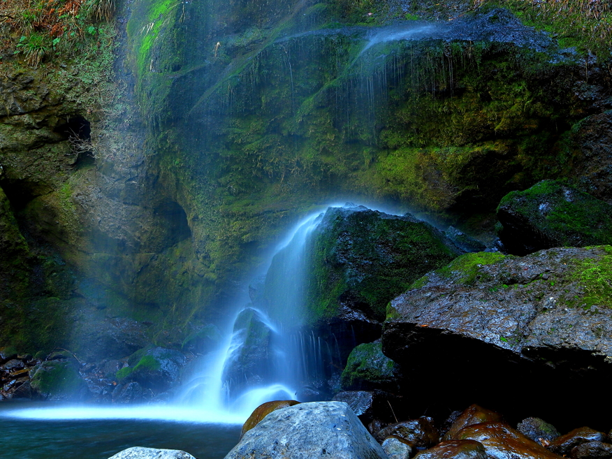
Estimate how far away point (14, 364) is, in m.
9.156
